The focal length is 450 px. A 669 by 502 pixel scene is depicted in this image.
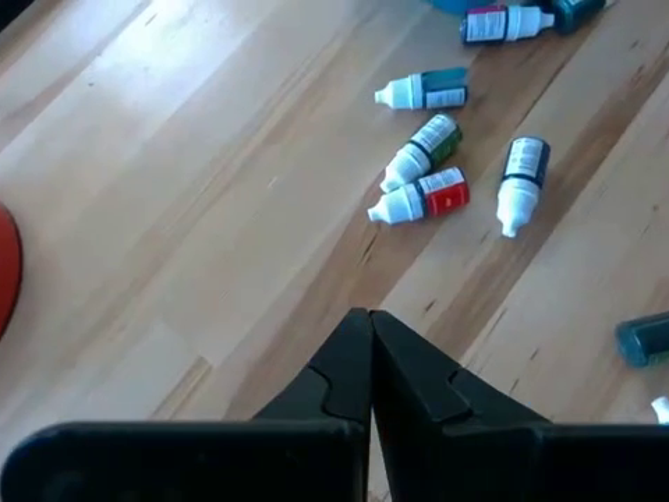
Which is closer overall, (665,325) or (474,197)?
(665,325)

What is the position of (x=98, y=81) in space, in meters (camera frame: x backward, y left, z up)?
(-0.306, 0.161, 0.115)

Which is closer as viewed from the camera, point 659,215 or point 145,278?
point 659,215

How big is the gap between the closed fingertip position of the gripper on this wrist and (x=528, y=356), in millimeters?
118

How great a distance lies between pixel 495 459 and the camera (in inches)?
1.76

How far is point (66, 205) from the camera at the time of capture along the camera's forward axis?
0.274 m

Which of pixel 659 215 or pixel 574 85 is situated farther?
pixel 574 85

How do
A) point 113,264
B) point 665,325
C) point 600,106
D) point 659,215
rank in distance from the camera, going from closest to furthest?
point 665,325 < point 659,215 < point 600,106 < point 113,264

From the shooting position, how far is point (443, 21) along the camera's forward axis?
268 mm

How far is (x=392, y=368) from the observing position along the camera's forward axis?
7.9cm

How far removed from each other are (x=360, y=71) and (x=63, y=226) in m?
0.200

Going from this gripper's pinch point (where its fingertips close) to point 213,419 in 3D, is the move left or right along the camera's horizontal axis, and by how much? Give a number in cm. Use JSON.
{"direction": "left", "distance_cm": 6.7}

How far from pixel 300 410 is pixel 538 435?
0.104 feet

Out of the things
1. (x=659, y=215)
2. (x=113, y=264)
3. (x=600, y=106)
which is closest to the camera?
(x=659, y=215)

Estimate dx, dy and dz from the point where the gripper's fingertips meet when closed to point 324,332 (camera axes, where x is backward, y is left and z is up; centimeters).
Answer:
(-10.8, 1.5, -1.9)

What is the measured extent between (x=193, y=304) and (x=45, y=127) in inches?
6.93

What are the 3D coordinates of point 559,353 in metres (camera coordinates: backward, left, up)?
(-0.195, -0.098, -0.045)

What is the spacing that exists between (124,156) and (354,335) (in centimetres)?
24.4

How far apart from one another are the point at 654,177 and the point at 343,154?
0.502 feet

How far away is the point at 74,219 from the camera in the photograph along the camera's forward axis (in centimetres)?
26.9

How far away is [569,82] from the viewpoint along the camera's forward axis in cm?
23.9

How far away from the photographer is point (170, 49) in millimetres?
303

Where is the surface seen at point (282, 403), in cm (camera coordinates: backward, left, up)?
(-6.2, 0.7, -2.1)

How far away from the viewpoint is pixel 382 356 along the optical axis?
0.083 meters

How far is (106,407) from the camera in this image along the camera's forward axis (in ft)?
0.736

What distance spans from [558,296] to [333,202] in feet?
0.386

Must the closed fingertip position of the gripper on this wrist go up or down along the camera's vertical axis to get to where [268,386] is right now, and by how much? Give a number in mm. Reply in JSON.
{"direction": "down", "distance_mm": 44}
